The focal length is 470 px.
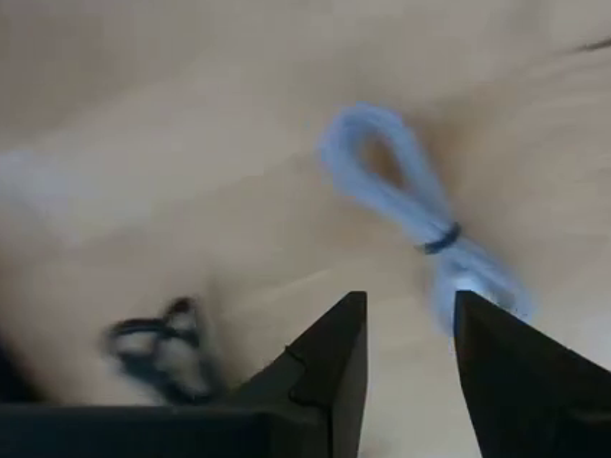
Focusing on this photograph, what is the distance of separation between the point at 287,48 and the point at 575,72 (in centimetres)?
10.1

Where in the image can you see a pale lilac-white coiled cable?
(417, 226)

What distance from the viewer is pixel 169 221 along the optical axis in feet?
0.660

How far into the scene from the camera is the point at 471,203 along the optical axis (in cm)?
17.5

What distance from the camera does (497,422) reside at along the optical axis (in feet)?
0.241

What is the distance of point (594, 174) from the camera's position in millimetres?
162

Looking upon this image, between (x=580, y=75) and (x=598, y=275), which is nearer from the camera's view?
(x=580, y=75)

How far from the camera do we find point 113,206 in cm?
20.3

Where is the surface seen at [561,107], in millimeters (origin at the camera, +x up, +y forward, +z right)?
(43, 156, 91)

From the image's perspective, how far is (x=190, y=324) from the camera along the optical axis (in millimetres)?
213

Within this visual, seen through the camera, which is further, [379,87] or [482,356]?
[379,87]

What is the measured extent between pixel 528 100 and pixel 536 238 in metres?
0.054

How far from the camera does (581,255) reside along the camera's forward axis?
6.88 inches

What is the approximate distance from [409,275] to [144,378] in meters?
0.129

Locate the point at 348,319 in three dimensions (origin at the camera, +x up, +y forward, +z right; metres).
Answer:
(-0.017, 0.088, 0.008)

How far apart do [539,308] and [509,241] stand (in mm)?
35

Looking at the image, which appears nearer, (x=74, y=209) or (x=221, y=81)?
(x=221, y=81)

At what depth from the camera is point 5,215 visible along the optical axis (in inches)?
8.40
